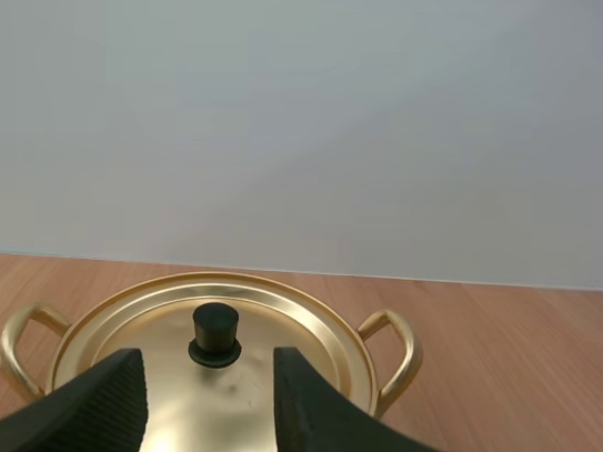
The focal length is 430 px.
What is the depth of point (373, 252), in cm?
44.3
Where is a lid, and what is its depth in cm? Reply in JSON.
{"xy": [187, 390], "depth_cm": 20.0}
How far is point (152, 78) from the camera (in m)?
0.352
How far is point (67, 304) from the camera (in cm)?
37.4
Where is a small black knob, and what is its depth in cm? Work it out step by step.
Pixel: (214, 349)
Opposite edges: (214, 303), (214, 367)
Apparent size = 367 - 303 = 64 px
Physical size: about 3.2 cm
Distance from the camera = focal length * physical size / apparent size = 430 * 3.2 / 64 = 21.5 cm
